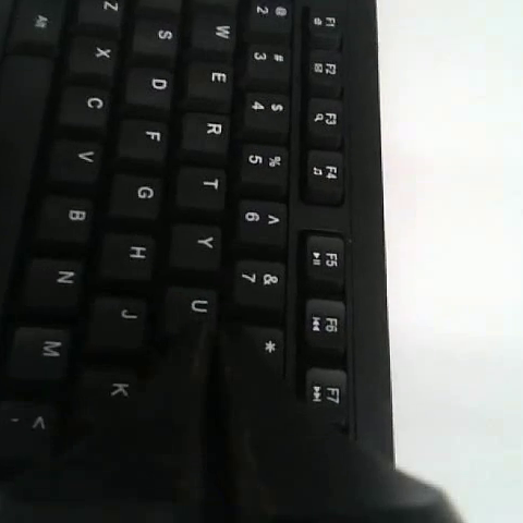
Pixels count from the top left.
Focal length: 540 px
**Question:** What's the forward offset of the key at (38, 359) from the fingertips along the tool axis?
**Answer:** 18 mm

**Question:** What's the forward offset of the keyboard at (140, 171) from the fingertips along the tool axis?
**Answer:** 59 mm

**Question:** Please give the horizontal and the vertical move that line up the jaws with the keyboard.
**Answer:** 21 mm to the left, then 36 mm up

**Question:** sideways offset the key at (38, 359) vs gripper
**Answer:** 44 mm to the left

